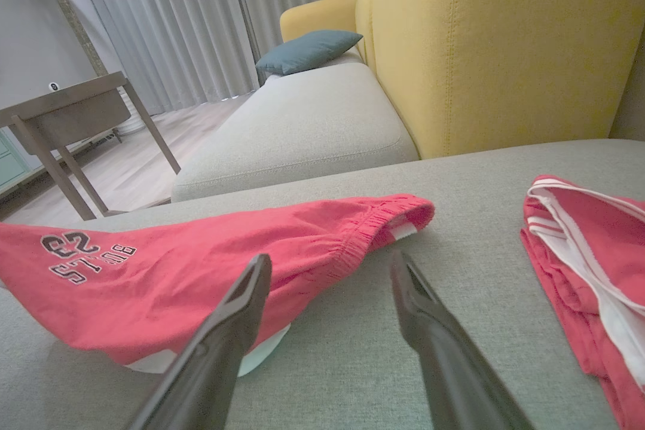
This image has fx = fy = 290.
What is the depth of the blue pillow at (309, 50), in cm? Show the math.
Physical span ≈ 53.0 cm
Opposite edges: (263, 70), (353, 32)
Span in the image = √((353 − 263)² + (70 − 32)²) = 98 px
Distance = focal length × physical span / span in the image = 290 × 53.0 / 98 = 156.8 cm
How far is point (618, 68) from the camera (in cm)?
41.8
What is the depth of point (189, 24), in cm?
309.8
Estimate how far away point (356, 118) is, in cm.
67.5
